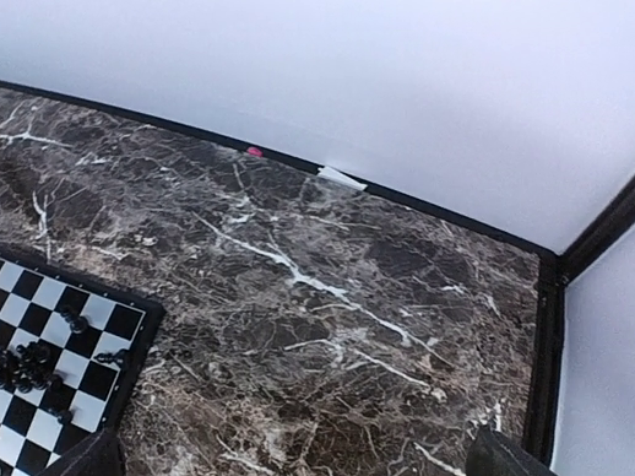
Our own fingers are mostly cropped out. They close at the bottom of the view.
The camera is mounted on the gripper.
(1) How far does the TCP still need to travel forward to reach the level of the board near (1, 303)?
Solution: 9.8 inches
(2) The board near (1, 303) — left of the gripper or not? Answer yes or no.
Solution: yes
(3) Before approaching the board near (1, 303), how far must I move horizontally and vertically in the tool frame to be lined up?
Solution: left: 12.4 inches, down: 5.0 inches
